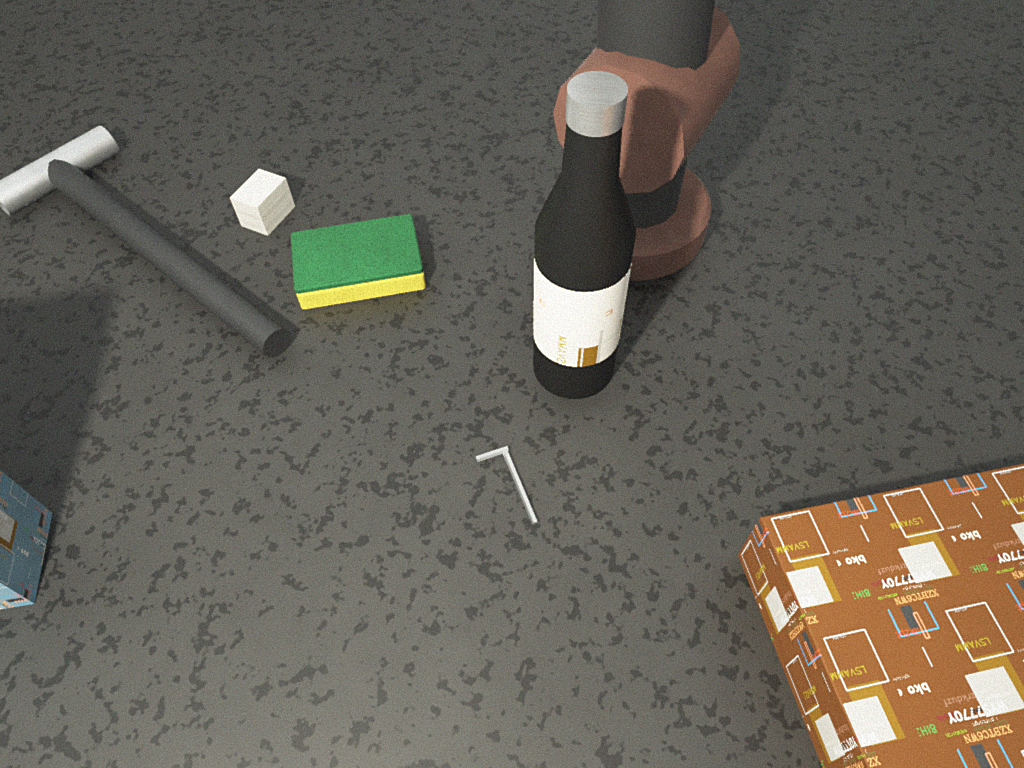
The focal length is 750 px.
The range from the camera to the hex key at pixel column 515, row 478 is 19.8 inches.
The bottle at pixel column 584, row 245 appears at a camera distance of 16.7 inches.
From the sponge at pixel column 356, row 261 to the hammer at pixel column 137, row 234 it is 7.3 inches.
